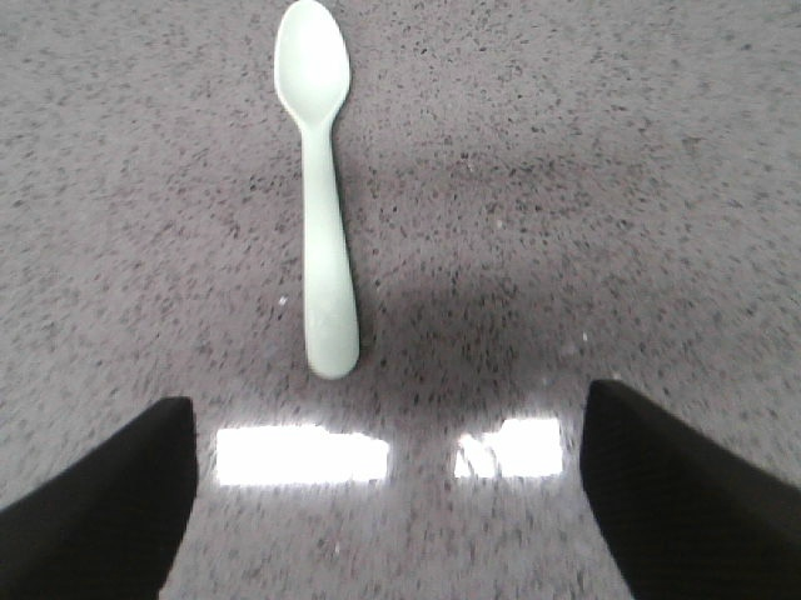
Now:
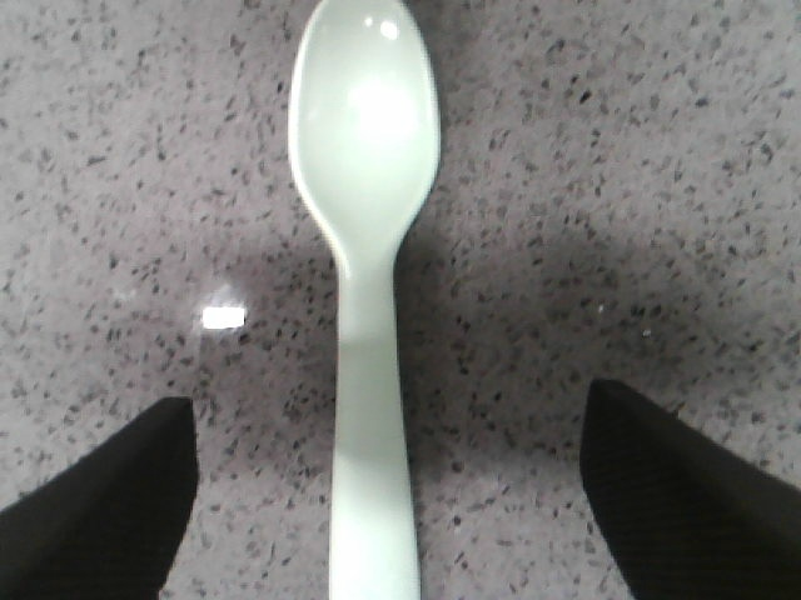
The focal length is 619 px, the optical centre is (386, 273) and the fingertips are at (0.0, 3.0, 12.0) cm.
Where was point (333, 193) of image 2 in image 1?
[297, 97]
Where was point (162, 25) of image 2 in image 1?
[210, 33]
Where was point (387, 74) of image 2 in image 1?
[322, 38]
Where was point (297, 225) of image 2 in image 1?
[280, 125]
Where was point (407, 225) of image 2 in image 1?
[336, 109]
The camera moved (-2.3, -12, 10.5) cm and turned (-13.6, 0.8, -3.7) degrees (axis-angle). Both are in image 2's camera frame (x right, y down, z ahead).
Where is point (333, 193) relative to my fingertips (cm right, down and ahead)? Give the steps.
Same point in image 1: (297, 97)
Lens distortion: small
With the camera's turn undone = (297, 97) rotated by (13.6, -0.8, 3.7) degrees = (296, -84)
Parallax in y = -84 − 193 = -277 px
Pixels from centre = -84 − 273 = -357 px
Depth = (focal length × move down − pixels from centre × move ahead) / parallax = (619 × (-12) − (-357) × 10.5) / (-277) = (-7428 − (-3748.5)) / (-277) = -3679.5 / (-277) = 13.3 cm
Right of the camera = (x − centre x) × depth / focal length = (333 − 386) × 13.3 / 619 = -1.1 cm
Down from the camera = (y − centre y) × depth / focal length = (193 − 273) × 13.3 / 619 = -1.7 cm
From the fingertips = (right, down, depth) − fingertips = (-1.1, -1.7, 13.3) − (0.0, 3.0, 12.0) = (-1.1, -4.7, 1.3) cm
Would closing now pinch that exact spot? no
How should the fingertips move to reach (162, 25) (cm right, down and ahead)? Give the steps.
Same point in image 1: (210, 33)
Lens distortion: small
With the camera's turn undone = (210, 33) rotated by (13.6, -0.8, 3.7) degrees = (199, -172)
Parallax in y = -172 − 25 = -197 px
Pixels from centre = -172 − 273 = -445 px
Depth = (focal length × move down − pixels from centre × move ahead) / parallax = (619 × (-12) − (-445) × 10.5) / (-197) = (-7428 − (-4672.5)) / (-197) = -2755.5 / (-197) = 14.0 cm
Right of the camera = (x − centre x) × depth / focal length = (162 − 386) × 14.0 / 619 = -5.1 cm
Down from the camera = (y − centre y) × depth / focal length = (25 − 273) × 14.0 / 619 = -5.6 cm
From the fingertips = (right, down, depth) − fingertips = (-5.1, -5.6, 14.0) − (0.0, 3.0, 12.0) = (-5.1, -8.6, 2.0) cm
Would closing now pinch that exact spot? no
